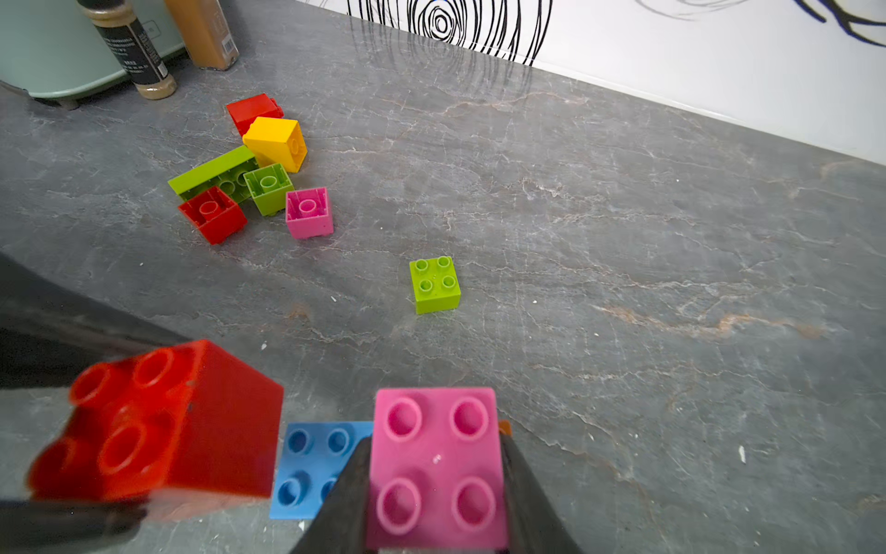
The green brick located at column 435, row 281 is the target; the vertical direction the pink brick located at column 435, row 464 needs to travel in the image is up.
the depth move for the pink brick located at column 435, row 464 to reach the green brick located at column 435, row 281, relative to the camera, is farther
